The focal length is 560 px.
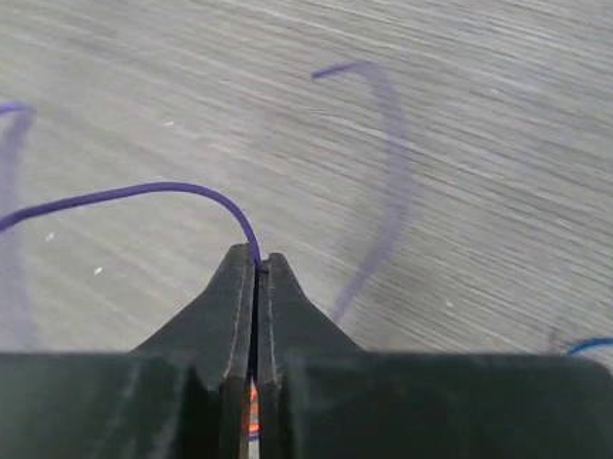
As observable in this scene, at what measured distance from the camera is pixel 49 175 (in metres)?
0.273

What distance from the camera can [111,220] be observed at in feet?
0.852

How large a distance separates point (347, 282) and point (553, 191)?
0.083 metres

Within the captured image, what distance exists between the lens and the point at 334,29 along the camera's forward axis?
231mm

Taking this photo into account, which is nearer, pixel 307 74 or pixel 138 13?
pixel 307 74

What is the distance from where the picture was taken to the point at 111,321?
0.257 m

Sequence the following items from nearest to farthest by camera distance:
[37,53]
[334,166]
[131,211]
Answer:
[334,166], [131,211], [37,53]

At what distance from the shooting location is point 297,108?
235mm

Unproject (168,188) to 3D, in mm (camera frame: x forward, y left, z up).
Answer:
(250, 63, 19)

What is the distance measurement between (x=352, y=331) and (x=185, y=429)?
18.4cm

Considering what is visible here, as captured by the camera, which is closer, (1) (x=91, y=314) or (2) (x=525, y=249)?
(2) (x=525, y=249)

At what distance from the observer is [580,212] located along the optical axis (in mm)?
201

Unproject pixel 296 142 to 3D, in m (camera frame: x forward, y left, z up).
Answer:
(0.234, 0.004, 0.037)

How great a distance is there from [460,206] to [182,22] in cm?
15.1

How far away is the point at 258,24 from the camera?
24.2 centimetres

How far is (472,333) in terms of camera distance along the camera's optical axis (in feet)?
0.690

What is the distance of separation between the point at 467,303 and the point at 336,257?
52 mm

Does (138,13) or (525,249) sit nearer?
(525,249)

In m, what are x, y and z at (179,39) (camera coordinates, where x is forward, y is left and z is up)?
(0.254, 0.060, 0.090)

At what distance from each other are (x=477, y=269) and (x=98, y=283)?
0.554 feet

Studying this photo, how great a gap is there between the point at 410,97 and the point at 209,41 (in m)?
0.096

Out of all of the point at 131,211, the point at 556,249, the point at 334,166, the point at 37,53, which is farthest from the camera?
the point at 37,53

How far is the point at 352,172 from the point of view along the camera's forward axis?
22.6 cm
